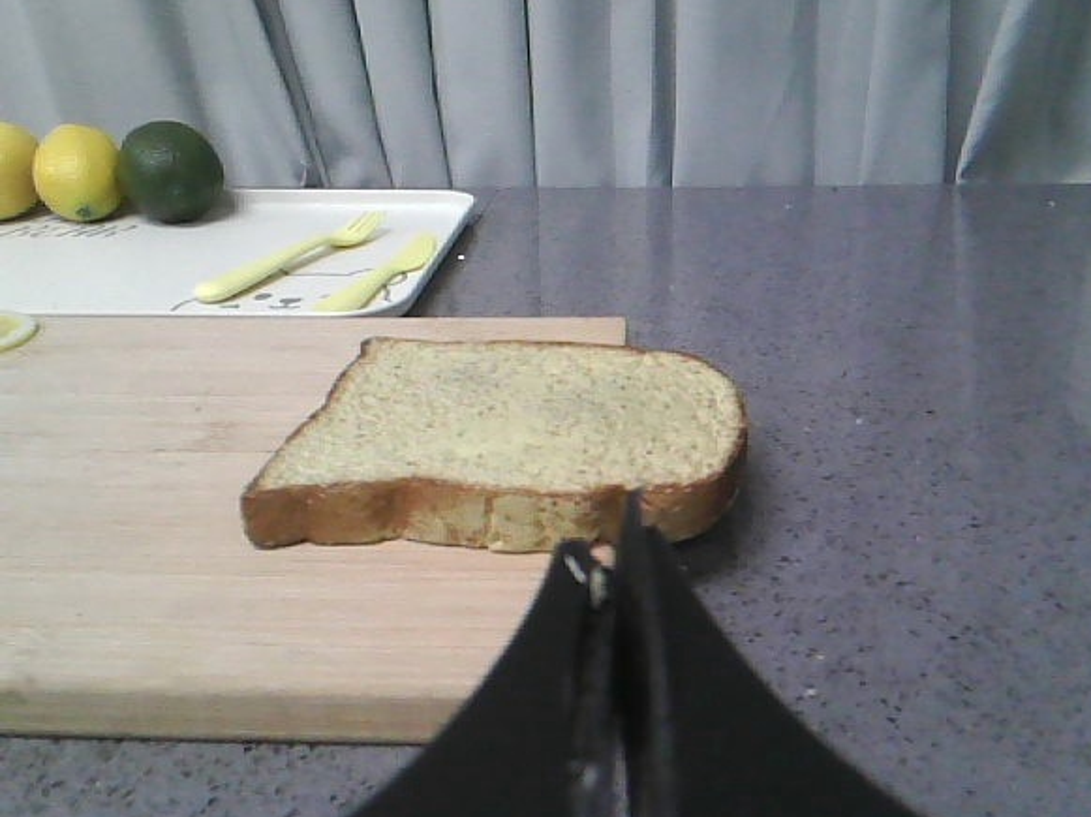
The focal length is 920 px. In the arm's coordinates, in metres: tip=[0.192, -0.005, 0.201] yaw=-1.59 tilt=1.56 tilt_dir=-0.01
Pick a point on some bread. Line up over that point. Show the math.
Bread: at (502, 446)
Spot straight below the gripper: below the picture
Error right in the picture ≈ -0.036 m
Error up in the picture ≈ 0.154 m
Picture right, in the arm's axes = (cos(yaw), sin(yaw)) = (cos(-1.59), sin(-1.59)) = (-0.019, -1.000)
Picture up, in the arm's axes = (-sin(yaw), cos(yaw)) = (1.000, -0.019)
Move = error right × picture right + error up × picture up = -0.036 × (-0.019, -1.000) + 0.154 × (1.000, -0.019) = (0.155, 0.033) m
Goal = tip + move = (0.192, -0.005) + (0.155, 0.033) = (0.347, 0.028) m
Distance to move = √(0.155² + 0.033²) = 0.158 m
Lined up before the move (within 0.02 m)? 0.158 ≥ 0.02, so no
